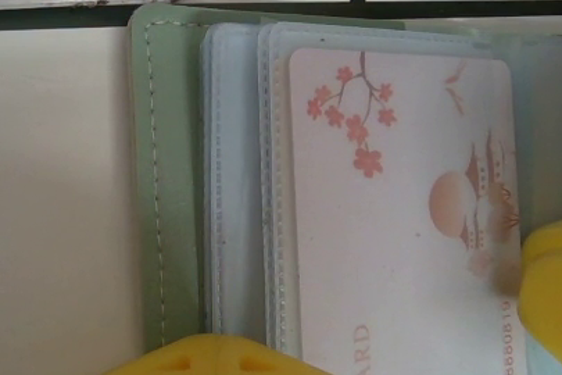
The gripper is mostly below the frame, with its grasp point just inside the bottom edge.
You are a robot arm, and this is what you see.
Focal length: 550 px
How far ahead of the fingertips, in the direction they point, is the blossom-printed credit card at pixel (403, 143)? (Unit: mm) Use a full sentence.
Only counting the approach direction, the blossom-printed credit card at pixel (403, 143) is forward of the fingertip plane by 25 millimeters.
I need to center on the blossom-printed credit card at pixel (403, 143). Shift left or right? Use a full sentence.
Aligning the TCP with the blossom-printed credit card at pixel (403, 143) requires a shift to the right.
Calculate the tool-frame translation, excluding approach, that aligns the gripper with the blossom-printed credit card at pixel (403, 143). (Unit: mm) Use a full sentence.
To center the blossom-printed credit card at pixel (403, 143) on the tool axis, the gripper moves 35 millimeters right and 30 millimeters up.
